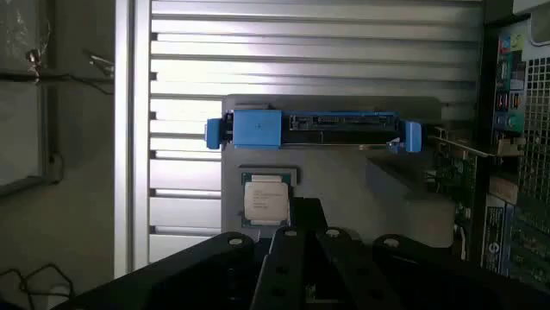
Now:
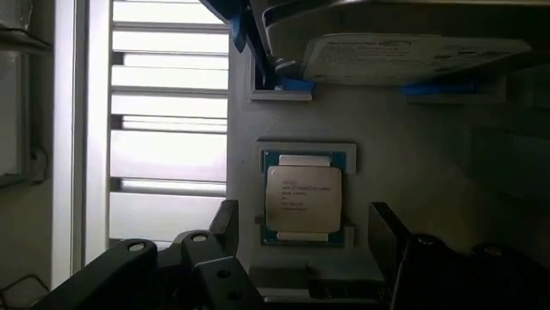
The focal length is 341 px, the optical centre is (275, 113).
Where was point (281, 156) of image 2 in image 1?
[253, 176]
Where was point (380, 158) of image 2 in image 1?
[312, 176]
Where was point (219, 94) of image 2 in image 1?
hidden
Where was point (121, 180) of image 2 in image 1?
[155, 189]
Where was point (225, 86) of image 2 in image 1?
hidden
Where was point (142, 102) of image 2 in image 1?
[169, 142]
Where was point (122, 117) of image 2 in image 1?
[156, 151]
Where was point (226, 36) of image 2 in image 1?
[220, 102]
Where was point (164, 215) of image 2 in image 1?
[183, 211]
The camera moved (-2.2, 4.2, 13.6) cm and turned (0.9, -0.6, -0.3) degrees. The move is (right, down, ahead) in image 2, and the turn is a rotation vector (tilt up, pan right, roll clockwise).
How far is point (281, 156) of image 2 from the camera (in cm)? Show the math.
Same point in image 1: (253, 176)
Lens distortion: small
Without the rotation = (253, 176) rotated by (-0.9, 0.6, 0.3) degrees = (256, 181)
Parallax in x = 256 - 281 = -25 px
Pixels from centre = 256 - 275 = -19 px
Depth = (focal length * move right - pixels from centre * move ahead) / parallax = (341 * (-2.2) - (-19) * 13.6) / (-25) = (-750.2 - (-258.4)) / (-25) = -491.8 / (-25) = 19.7 cm
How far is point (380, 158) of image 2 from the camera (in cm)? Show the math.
Same point in image 1: (312, 176)
Lens distortion: small
Without the rotation = (312, 176) rotated by (-0.9, 0.6, 0.3) degrees = (315, 182)
Parallax in x = 315 - 380 = -65 px
Pixels from centre = 315 - 275 = 40 px
Depth = (focal length * move right - pixels from centre * move ahead) / parallax = (341 * (-2.2) - 40 * 13.6) / (-65) = (-750.2 - 544) / (-65) = -1294.2 / (-65) = 19.9 cm
